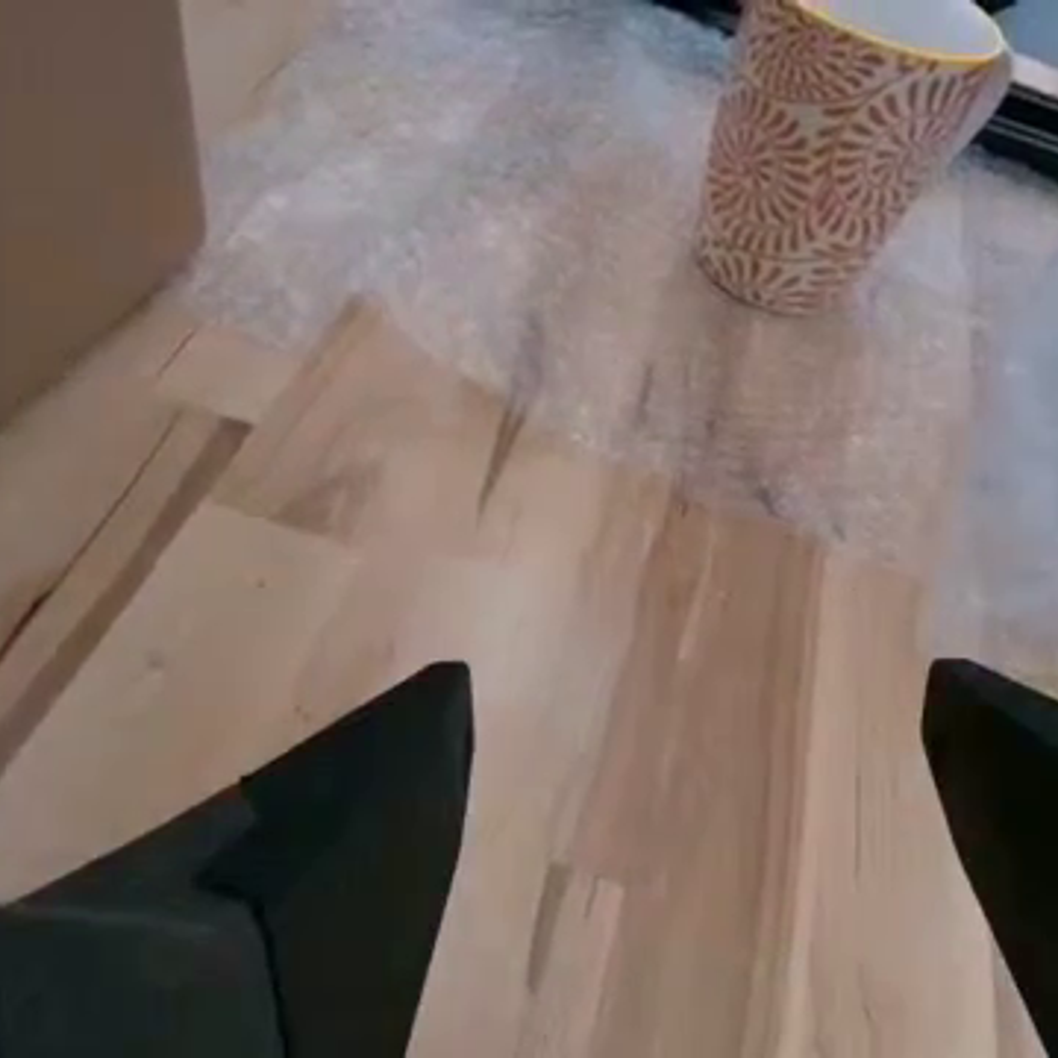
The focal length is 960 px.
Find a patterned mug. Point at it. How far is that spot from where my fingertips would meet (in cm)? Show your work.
Where the fingertips would meet: at (713, 704), depth ≈ 11.0 cm
Patterned mug: at (868, 83), depth ≈ 29.9 cm
Ahead = object depth - fingertip depth = 29.9 - 11.0 = 18.9 cm
Right of the fingertips ≈ 6.7 cm
Down from the fingertips ≈ -16.3 cm
Straight-line distance = √(ahead² + right² + down²) = √(18.9² + 6.7² + (-16.3)²) = 25.8 cm
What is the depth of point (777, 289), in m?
0.360
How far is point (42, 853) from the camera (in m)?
0.192
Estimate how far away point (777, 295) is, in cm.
36.1
